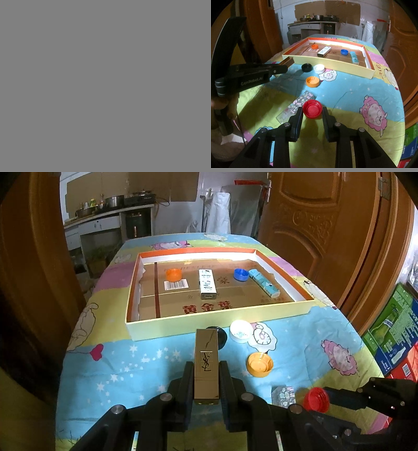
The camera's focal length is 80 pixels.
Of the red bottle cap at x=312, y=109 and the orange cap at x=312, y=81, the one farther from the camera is the orange cap.
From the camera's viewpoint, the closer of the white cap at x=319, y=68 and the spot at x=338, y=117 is the spot at x=338, y=117.
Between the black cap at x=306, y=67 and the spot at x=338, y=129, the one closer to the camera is the spot at x=338, y=129.
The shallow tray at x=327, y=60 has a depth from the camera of 204 mm.
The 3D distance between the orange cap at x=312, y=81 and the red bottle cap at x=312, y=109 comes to 79 mm.
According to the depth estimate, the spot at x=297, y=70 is 233 mm from the camera.
